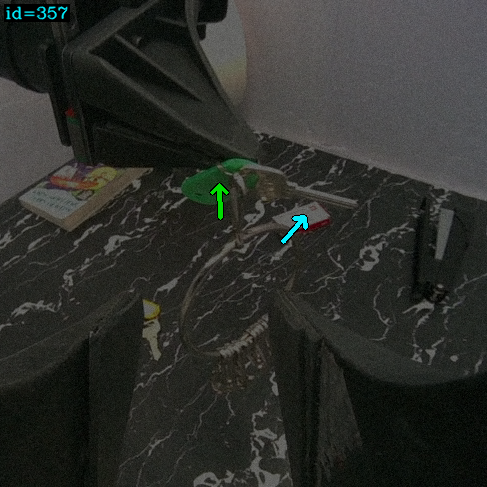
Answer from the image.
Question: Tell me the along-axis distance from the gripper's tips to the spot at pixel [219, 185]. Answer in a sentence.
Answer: The approach depth from the fingertips to the spot at pixel [219, 185] is about 4.8 cm.

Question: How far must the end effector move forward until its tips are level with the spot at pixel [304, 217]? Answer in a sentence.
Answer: The approach-axis offset between the TCP and the spot at pixel [304, 217] is 29.4 cm.

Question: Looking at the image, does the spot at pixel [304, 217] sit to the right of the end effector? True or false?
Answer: True

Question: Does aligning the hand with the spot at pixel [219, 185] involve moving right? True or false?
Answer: True

